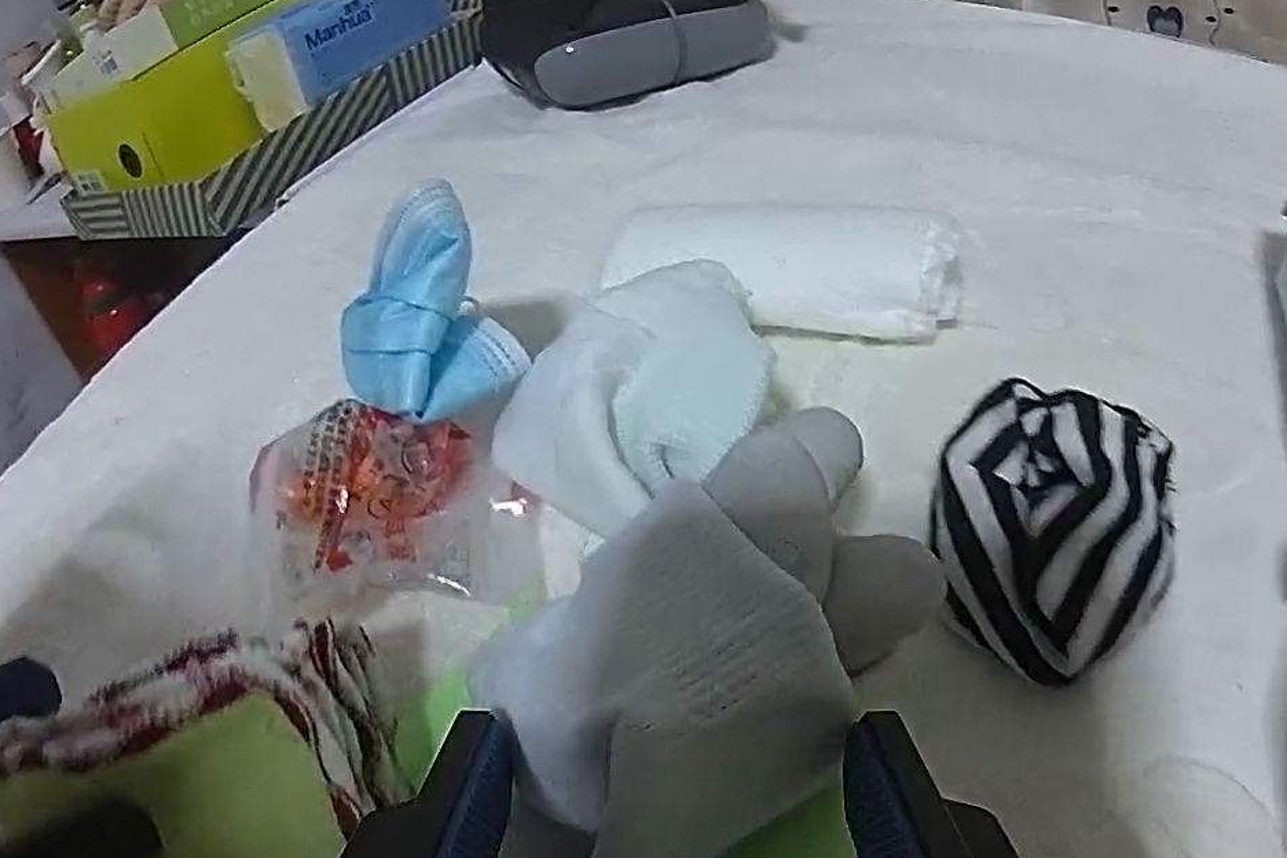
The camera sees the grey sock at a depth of eleven centimetres.
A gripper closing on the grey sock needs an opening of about five centimetres.
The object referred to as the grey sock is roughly seven centimetres long.
